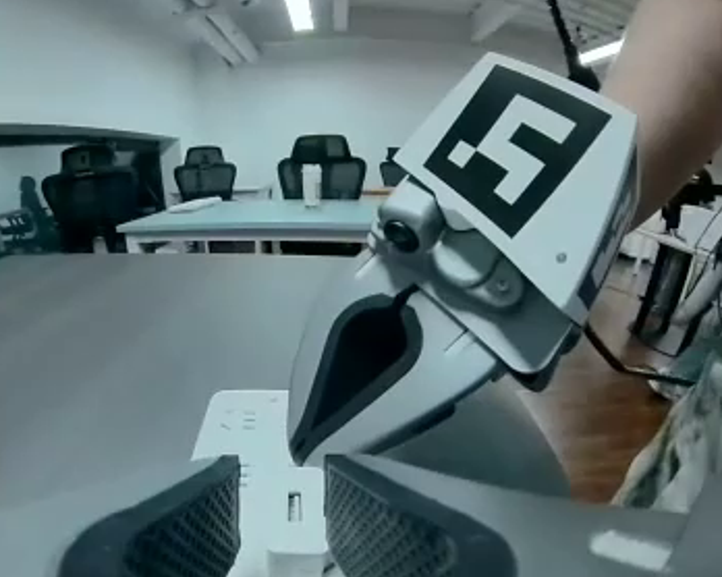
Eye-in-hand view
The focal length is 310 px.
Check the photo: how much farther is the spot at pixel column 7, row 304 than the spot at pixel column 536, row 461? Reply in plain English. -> Seen from the camera, the spot at pixel column 7, row 304 lies further off than the spot at pixel column 536, row 461 by about 10 cm.
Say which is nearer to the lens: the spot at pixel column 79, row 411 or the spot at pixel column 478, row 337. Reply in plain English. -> Of the spot at pixel column 79, row 411 and the spot at pixel column 478, row 337, the camera is closer to the spot at pixel column 478, row 337.
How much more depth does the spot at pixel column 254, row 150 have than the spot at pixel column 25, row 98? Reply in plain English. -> Along the optical axis, the spot at pixel column 254, row 150 lies beyond the spot at pixel column 25, row 98 by 257 cm.
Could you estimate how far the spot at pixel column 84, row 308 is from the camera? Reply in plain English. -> The distance from the camera to the spot at pixel column 84, row 308 is 33 cm.
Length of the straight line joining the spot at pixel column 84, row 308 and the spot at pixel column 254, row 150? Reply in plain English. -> The vector from the spot at pixel column 84, row 308 to the spot at pixel column 254, row 150 has a length of 370 cm.
